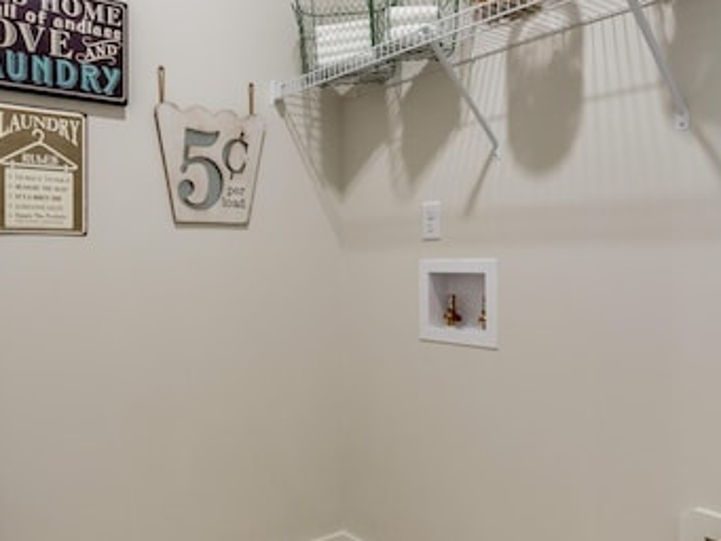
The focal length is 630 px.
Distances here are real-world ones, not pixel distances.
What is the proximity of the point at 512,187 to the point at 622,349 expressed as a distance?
1.66 ft

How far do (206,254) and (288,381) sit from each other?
1.80 feet

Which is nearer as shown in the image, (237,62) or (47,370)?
(47,370)

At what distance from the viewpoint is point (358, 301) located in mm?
2275

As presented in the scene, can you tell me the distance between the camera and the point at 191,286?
1.93 meters

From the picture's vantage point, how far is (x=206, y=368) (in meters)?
1.98

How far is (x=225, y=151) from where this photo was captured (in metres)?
1.99

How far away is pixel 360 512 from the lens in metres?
2.30

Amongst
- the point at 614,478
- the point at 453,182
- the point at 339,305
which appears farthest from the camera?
the point at 339,305

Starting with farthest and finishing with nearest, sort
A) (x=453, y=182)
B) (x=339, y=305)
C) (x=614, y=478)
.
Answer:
(x=339, y=305), (x=453, y=182), (x=614, y=478)

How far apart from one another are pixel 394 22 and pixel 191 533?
5.43 feet

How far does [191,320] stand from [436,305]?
0.77 m

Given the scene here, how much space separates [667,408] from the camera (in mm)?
1523

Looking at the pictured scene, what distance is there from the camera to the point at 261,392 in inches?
83.4

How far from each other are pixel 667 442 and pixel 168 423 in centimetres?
133

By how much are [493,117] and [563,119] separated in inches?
8.4

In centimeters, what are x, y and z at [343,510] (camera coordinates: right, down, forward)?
(-7, 89, 236)

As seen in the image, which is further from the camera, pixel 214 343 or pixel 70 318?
pixel 214 343

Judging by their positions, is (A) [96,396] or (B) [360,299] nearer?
(A) [96,396]

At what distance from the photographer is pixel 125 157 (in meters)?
1.77

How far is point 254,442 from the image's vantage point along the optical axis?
6.89 ft

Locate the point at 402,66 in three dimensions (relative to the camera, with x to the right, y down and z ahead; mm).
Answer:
(126, -658, 2062)

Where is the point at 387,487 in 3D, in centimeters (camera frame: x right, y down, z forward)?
(8, 74, 220)
